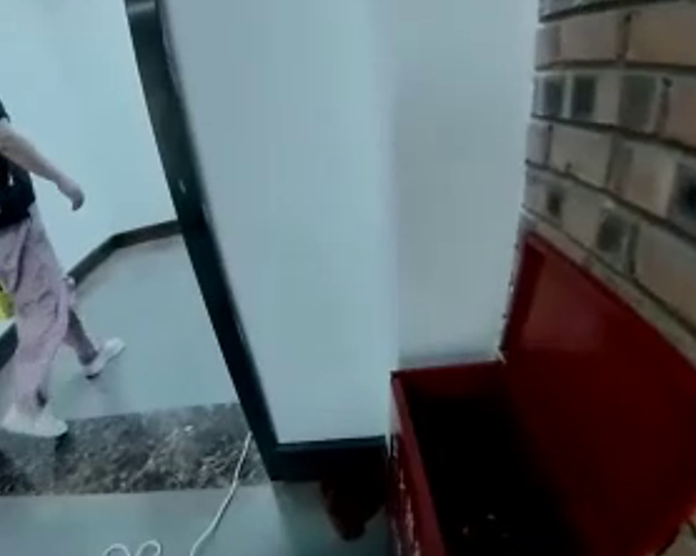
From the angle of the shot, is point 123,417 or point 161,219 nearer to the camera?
point 123,417

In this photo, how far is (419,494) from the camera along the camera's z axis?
13.69 inches

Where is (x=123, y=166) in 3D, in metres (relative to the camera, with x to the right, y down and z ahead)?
(-1.964, -1.097, 3.278)

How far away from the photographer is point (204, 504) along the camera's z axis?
3.069ft

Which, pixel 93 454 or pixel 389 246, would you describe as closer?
pixel 389 246

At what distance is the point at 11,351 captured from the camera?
1.951 metres

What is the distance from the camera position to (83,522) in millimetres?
880

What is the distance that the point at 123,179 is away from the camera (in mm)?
3316

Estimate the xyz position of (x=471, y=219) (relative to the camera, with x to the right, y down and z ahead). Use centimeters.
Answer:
(17.2, -8.7, 54.2)

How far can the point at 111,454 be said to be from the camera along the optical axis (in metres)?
1.149

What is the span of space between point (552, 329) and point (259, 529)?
35.08 inches

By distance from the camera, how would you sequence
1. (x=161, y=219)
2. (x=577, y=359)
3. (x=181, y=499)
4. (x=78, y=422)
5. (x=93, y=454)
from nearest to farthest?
(x=577, y=359), (x=181, y=499), (x=93, y=454), (x=78, y=422), (x=161, y=219)

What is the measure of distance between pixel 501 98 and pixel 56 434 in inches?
70.78

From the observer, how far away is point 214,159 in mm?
669

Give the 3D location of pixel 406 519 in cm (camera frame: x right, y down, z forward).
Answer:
(8.6, 33.5, 45.6)

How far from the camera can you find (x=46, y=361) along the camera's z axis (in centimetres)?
139.0

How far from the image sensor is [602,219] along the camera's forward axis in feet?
1.157

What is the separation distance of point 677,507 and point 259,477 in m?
1.073

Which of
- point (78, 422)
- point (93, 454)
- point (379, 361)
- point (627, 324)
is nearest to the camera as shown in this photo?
point (627, 324)

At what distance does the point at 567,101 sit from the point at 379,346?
0.590m

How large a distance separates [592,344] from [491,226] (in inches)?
9.27

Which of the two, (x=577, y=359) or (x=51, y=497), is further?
(x=51, y=497)

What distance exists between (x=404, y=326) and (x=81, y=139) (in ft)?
12.423
